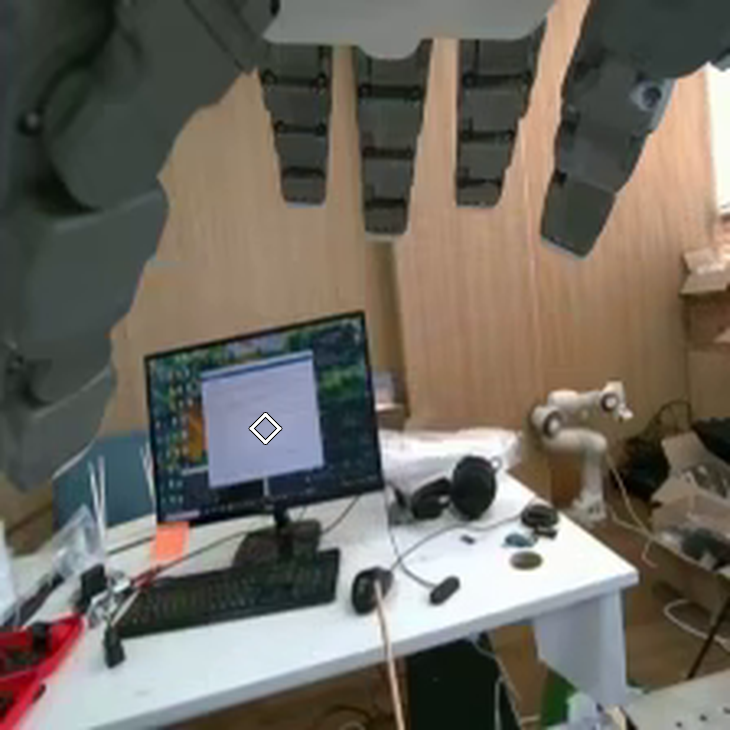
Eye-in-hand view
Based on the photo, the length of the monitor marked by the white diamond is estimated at 53.7 centimetres.
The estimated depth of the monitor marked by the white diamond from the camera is 106.0 centimetres.
